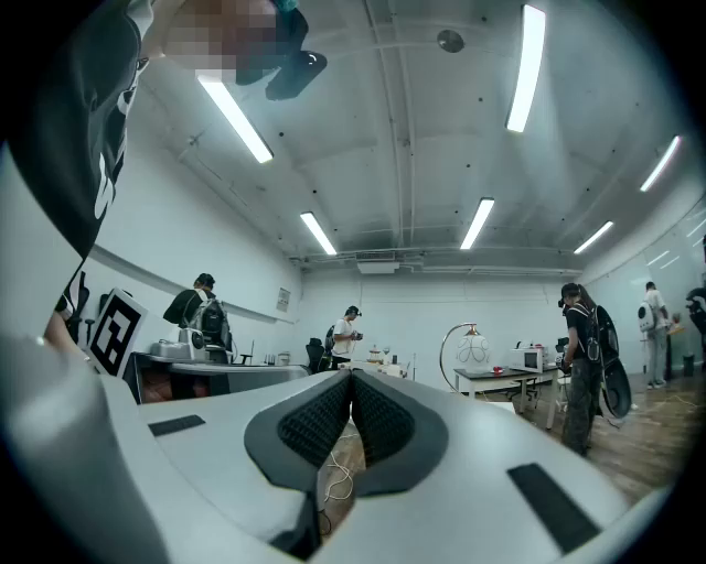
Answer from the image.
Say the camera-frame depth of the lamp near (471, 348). The lamp near (471, 348) sits about 46.4 centimeters away.
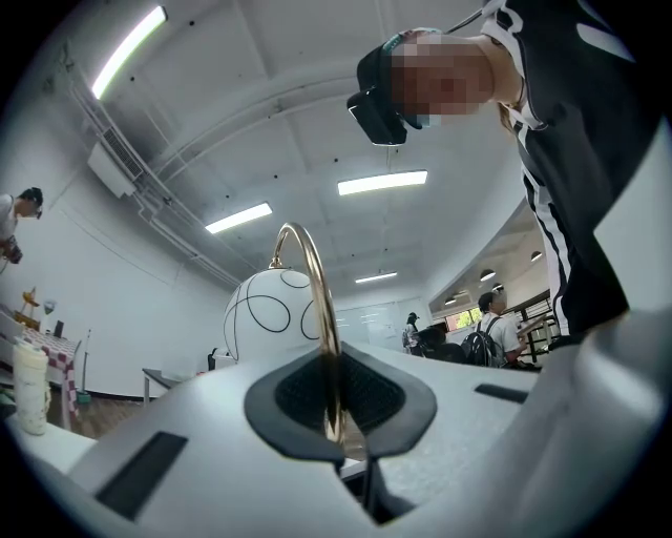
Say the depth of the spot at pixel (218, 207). The spot at pixel (218, 207) sits about 268.2 centimeters away.
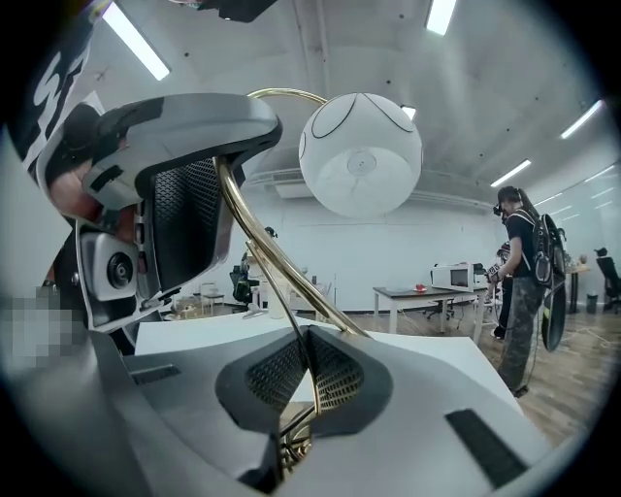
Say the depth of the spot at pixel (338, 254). The spot at pixel (338, 254) sits about 336.6 centimeters away.
